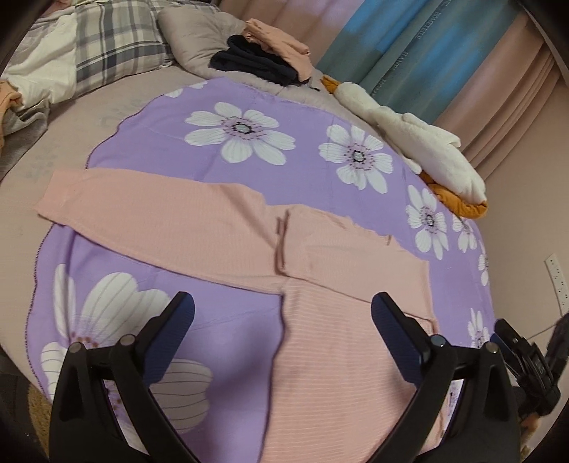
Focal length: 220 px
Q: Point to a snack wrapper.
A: Not in the image
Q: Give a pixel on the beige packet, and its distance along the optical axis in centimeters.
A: Not in the image
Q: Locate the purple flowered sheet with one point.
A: x=285, y=178
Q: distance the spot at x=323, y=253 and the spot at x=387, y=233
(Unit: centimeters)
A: 21.8
